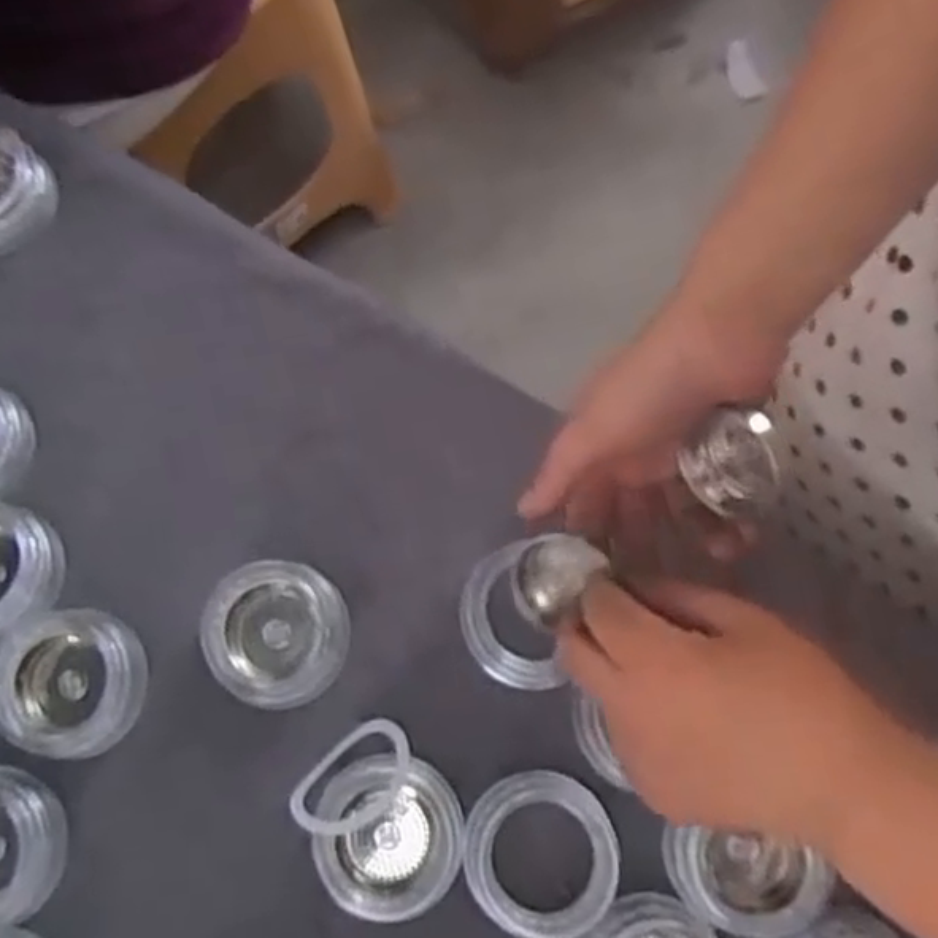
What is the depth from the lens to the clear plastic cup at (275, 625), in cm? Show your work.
Edges: (199, 634), (350, 634)
Physical size across the line of sight ≈ 7.0 cm
Apparent size = 350 − 199 = 151 px
Focal length ≈ 1030 px
Depth = focal length × physical size ÷ apparent size = 1030 × 7.0 ÷ 151 = 47.7 cm
